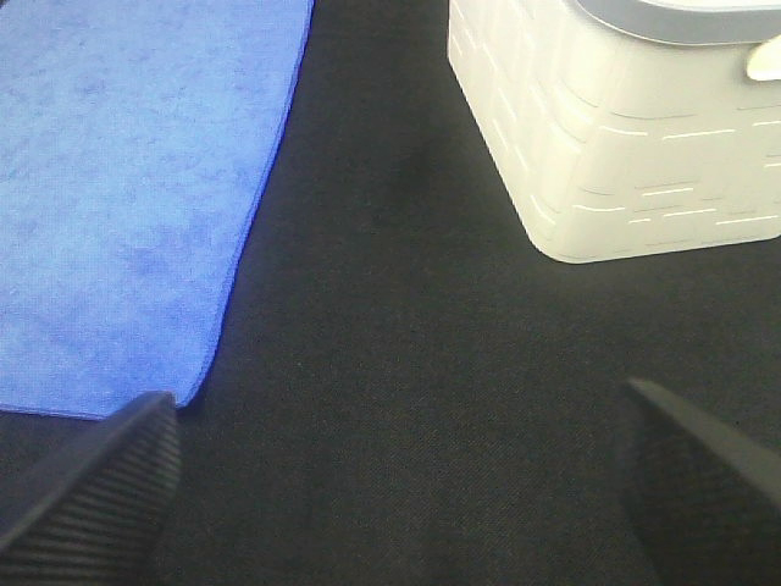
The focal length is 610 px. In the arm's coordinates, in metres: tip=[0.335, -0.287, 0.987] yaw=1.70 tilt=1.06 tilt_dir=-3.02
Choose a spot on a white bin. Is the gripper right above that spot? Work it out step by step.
White bin: pixel (586, 148)
Spot straight below the gripper: below the picture
Error right in the picture ≈ 0.123 m
Error up in the picture ≈ 0.233 m
Picture right, in the arm's axes = (cos(yaw), sin(yaw)) = (cos(1.70), sin(1.70)) = (-0.129, 0.992)
Picture up, in the arm's axes = (-sin(yaw), cos(yaw)) = (-0.992, -0.129)
Move = error right × picture right + error up × picture up = 0.123 × (-0.129, 0.992) + 0.233 × (-0.992, -0.129) = (-0.247, 0.092) m
Goal = tip + move = (0.335, -0.287) + (-0.247, 0.092) = (0.088, -0.195) m
Distance to move = √((-0.247)² + 0.092²) = 0.264 m
Lined up (within 0.02 m)? 0.264 ≥ 0.02, so no
